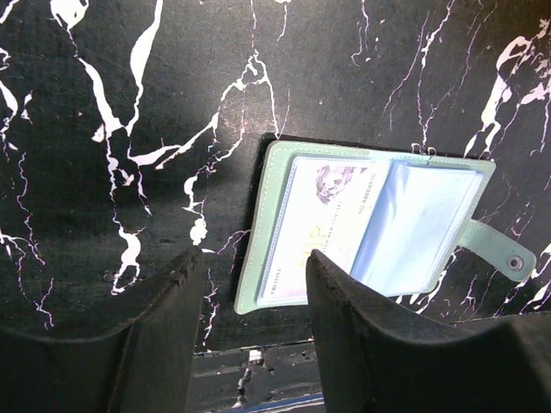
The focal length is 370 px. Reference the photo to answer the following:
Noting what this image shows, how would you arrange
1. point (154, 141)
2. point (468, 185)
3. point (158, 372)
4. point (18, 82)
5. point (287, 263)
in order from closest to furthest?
1. point (158, 372)
2. point (18, 82)
3. point (154, 141)
4. point (287, 263)
5. point (468, 185)

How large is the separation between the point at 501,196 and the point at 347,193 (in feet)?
0.442

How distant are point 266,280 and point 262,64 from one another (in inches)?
4.50

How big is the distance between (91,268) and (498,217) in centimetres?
27.1

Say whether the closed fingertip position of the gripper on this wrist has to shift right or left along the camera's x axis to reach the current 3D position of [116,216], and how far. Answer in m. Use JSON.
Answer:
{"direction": "left", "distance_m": 0.064}

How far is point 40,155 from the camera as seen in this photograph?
144 millimetres

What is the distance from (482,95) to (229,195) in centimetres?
15.4

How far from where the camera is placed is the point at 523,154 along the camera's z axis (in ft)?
0.829

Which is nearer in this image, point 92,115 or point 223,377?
point 92,115

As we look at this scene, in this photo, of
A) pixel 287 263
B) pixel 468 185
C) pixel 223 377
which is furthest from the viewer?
pixel 223 377

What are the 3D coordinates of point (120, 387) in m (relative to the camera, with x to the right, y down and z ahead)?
(-0.026, 0.030, 0.061)

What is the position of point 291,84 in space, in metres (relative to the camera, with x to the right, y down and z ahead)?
(0.007, -0.055, 0.169)

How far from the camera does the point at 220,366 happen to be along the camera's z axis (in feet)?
0.812

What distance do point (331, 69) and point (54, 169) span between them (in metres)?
0.128

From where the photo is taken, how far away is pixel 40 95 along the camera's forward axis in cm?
13.4

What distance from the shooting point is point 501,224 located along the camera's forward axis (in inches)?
11.12

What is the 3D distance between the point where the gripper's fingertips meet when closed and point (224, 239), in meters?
0.051

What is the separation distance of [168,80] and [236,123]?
0.035 metres

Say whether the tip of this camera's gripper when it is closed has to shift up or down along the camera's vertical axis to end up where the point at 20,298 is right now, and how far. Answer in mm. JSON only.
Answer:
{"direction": "down", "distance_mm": 24}

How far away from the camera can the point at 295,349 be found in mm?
268

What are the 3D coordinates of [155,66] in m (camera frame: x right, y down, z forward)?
(-0.047, -0.055, 0.144)

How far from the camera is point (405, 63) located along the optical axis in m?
0.185

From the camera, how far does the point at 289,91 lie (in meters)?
0.170

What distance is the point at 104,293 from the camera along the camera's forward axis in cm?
18.5

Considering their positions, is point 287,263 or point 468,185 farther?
point 468,185

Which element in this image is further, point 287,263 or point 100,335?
point 287,263

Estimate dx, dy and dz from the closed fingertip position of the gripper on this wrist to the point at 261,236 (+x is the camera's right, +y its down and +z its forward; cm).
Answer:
(0.1, -0.4, 4.6)
